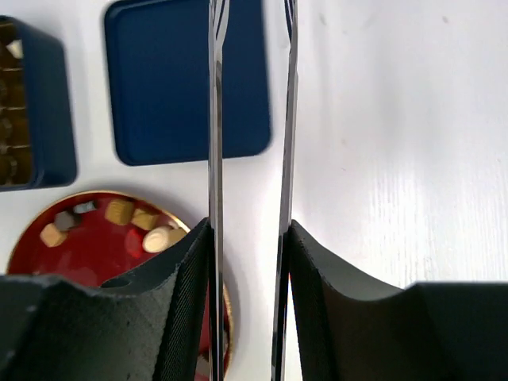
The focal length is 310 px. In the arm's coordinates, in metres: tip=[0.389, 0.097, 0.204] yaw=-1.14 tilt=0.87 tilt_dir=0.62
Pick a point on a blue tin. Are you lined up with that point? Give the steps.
Blue tin: at (46, 114)
Where the gripper would land if it went straight down: (290, 202)
Gap right in the picture ≈ -0.264 m
Gap up in the picture ≈ 0.094 m
Picture right, in the arm's axes = (cos(yaw), sin(yaw)) = (cos(-1.14), sin(-1.14)) = (0.418, -0.909)
Picture up, in the arm's axes = (-sin(yaw), cos(yaw)) = (0.909, 0.418)
Move = gap right × picture right + gap up × picture up = -0.264 × (0.418, -0.909) + 0.094 × (0.909, 0.418) = (-0.025, 0.279) m
Target = tip + move = (0.389, 0.097) + (-0.025, 0.279) = (0.364, 0.376) m
Length of the move = √((-0.025)² + 0.279²) = 0.280 m
Lined up (within 0.02 m)? 0.280 ≥ 0.02, so no
